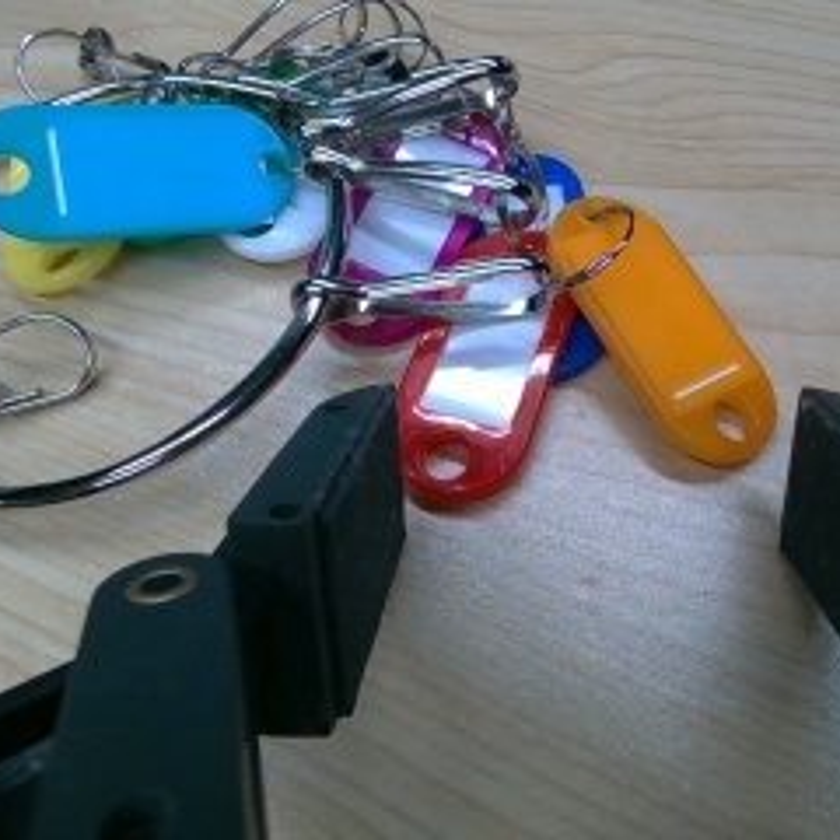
Can u tell how long the yellow tag at pixel 687,362 is
Answer in m. -> 0.047
The yellow tag at pixel 687,362 width in m? -> 0.017
What's the depth to the blue tag at pixel 141,169 in m? -> 0.120
